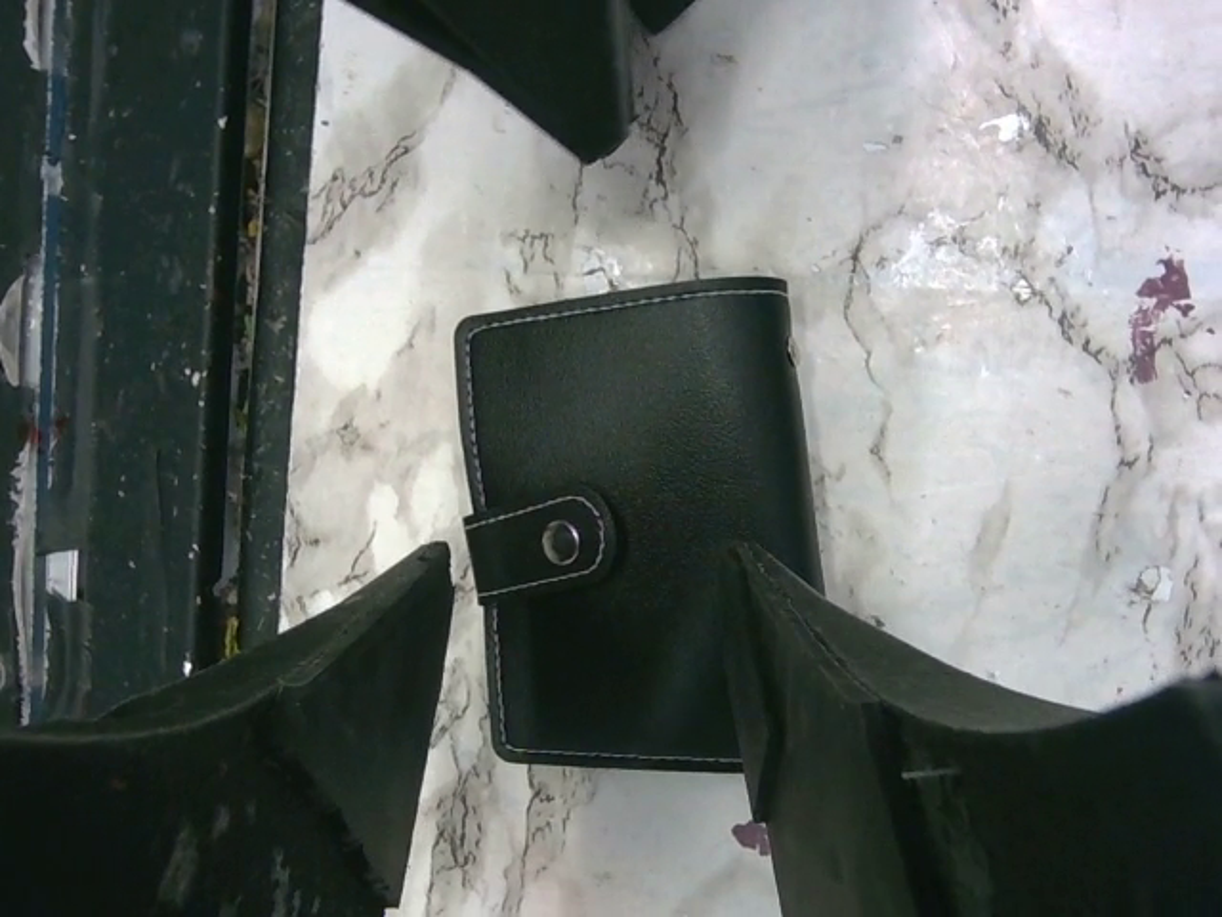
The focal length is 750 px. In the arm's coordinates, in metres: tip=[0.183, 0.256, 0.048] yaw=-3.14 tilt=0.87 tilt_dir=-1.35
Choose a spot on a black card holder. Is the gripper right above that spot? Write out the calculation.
Black card holder: pixel (634, 434)
Going straight down, the gripper lands at: (601, 554)
Error right in the image ~ 0.007 m
Error up in the image ~ 0.025 m
Image right, in the arm's axes = (cos(yaw), sin(yaw)) = (cos(-3.14), sin(-3.14)) = (-1.000, -0.002)
Image up, in the arm's axes = (-sin(yaw), cos(yaw)) = (0.002, -1.000)
Move = error right * image right + error up * image up = 0.007 * (-1.000, -0.002) + 0.025 * (0.002, -1.000) = (-0.007, -0.025) m
Target = tip + move = (0.183, 0.256) + (-0.007, -0.025) = (0.176, 0.231) m
Length of the move = sqrt((-0.007)**2 + (-0.025)**2) = 0.026 m
Lined up (within 0.02 m)? 0.026 >= 0.02, so no
